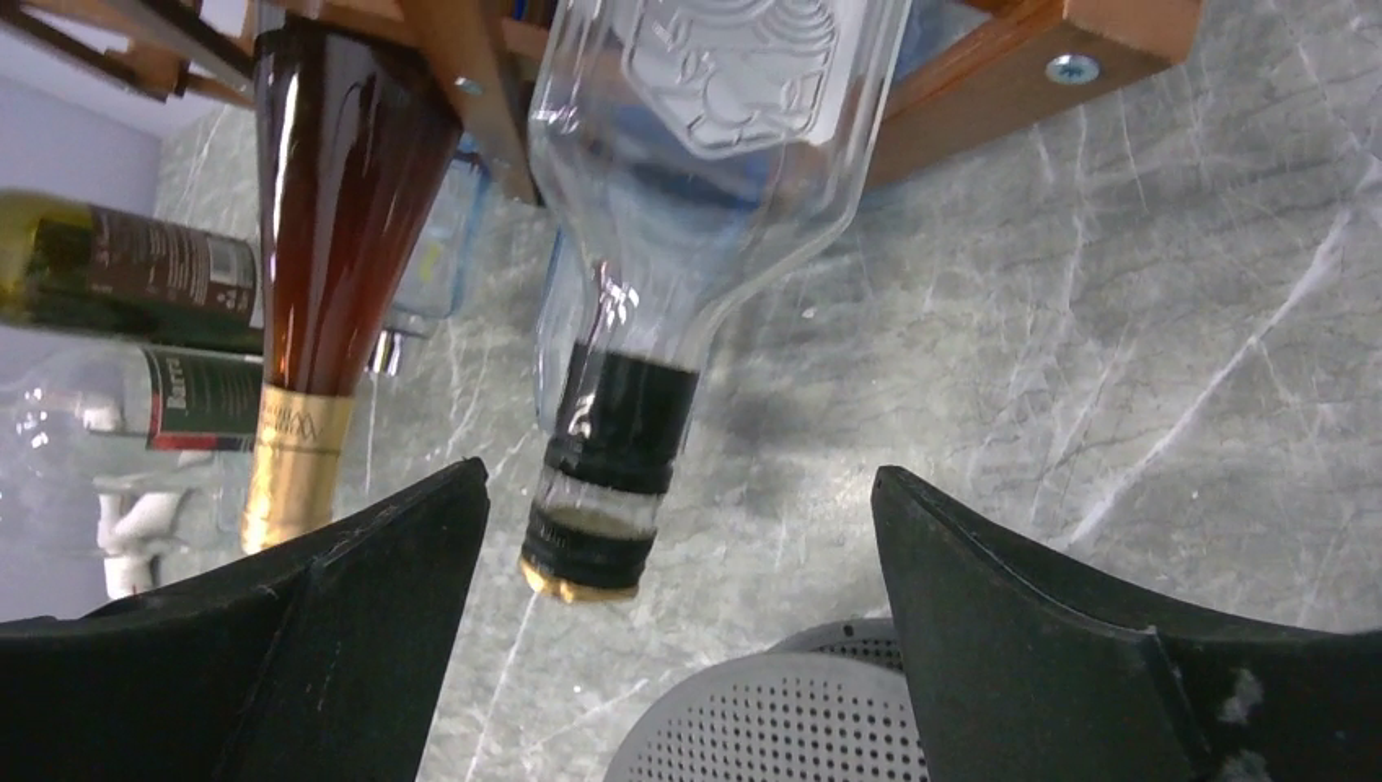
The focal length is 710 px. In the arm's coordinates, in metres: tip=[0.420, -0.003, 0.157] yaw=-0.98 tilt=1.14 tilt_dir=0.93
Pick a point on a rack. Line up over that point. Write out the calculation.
Rack: at (1053, 52)
Going straight down, the gripper lands at: (918, 486)
Gap right in the picture: about 0.079 m
Gap up in the picture: about 0.059 m
Picture right, in the arm's axes = (cos(yaw), sin(yaw)) = (cos(-0.98), sin(-0.98)) = (0.557, -0.830)
Picture up, in the arm's axes = (-sin(yaw), cos(yaw)) = (0.830, 0.557)
Move = gap right * picture right + gap up * picture up = 0.079 * (0.557, -0.830) + 0.059 * (0.830, 0.557) = (0.093, -0.033) m
Goal = tip + move = (0.420, -0.003) + (0.093, -0.033) = (0.513, -0.036) m
Length of the move = sqrt(0.093^2 + (-0.033)^2) = 0.099 m
Lined up before moving (within 0.02 m)? 0.099 >= 0.02, so no
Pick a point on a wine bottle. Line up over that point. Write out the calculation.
Wine bottle: at (113, 272)
Going straight down, the gripper lands at: (918, 486)
Gap right in the picture: about -0.372 m
Gap up in the picture: about 0.113 m
Picture right, in the arm's axes = (cos(yaw), sin(yaw)) = (cos(-0.98), sin(-0.98)) = (0.557, -0.830)
Picture up, in the arm's axes = (-sin(yaw), cos(yaw)) = (0.830, 0.557)
Move = gap right * picture right + gap up * picture up = -0.372 * (0.557, -0.830) + 0.113 * (0.830, 0.557) = (-0.113, 0.372) m
Goal = tip + move = (0.420, -0.003) + (-0.113, 0.372) = (0.307, 0.369) m
Length of the move = sqrt((-0.113)^2 + 0.372^2) = 0.389 m
Lined up before moving (within 0.02 m)? 0.389 >= 0.02, so no
